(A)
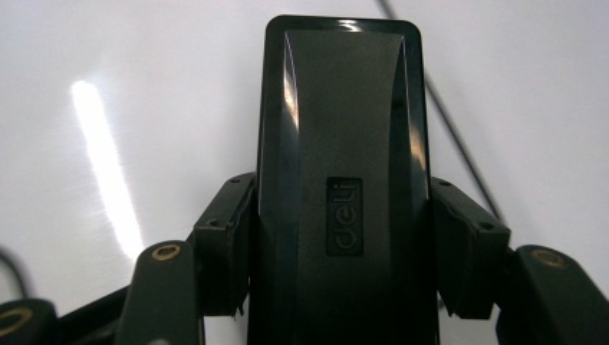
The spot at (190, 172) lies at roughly 11.4cm from the camera.
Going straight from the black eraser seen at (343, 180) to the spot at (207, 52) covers 8.6cm.
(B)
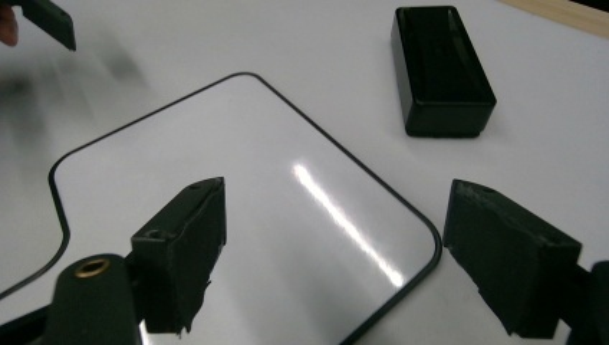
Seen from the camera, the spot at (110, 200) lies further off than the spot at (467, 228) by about 10.3cm.
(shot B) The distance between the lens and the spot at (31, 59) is 30.5cm.
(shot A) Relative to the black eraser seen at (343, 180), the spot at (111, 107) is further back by 4.0cm.
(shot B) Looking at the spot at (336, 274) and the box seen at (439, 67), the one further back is the box seen at (439, 67).
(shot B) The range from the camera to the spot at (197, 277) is 7.6cm.
